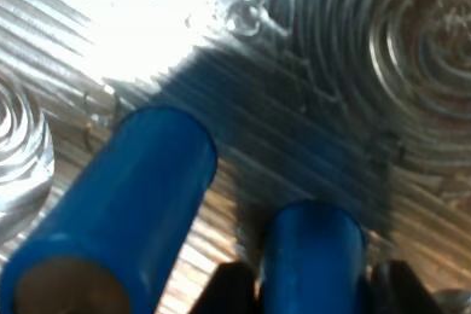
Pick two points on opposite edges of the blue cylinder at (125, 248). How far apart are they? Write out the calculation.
True span ≈ 1.7 cm
Edge pixels: (64, 197), (166, 282)
Apparent span = sqrt((166 - 64)^2 + (282 - 197)^2) = 133 px
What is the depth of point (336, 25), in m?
0.115
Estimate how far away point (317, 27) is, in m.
0.116
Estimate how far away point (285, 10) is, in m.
0.115
